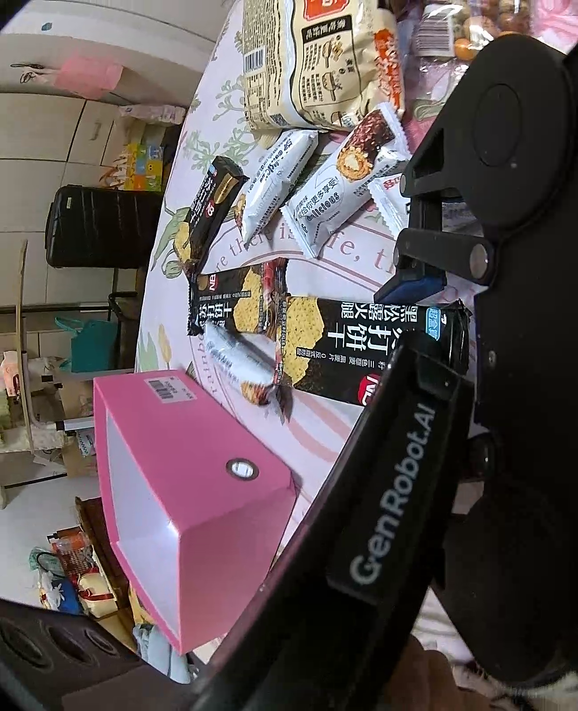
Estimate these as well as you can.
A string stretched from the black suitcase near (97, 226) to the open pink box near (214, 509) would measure 1.475 m.
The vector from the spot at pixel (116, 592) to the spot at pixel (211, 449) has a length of 1.157 m.
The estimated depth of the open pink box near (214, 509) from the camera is 0.194 m.
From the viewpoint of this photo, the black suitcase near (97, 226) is 1.165 m away.
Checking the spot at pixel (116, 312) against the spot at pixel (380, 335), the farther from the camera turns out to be the spot at pixel (116, 312).
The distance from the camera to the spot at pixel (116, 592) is 0.836 m.
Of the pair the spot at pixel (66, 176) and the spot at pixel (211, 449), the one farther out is the spot at pixel (66, 176).
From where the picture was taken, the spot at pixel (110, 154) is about 1.221 m away.
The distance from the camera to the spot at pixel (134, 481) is 0.380 m.
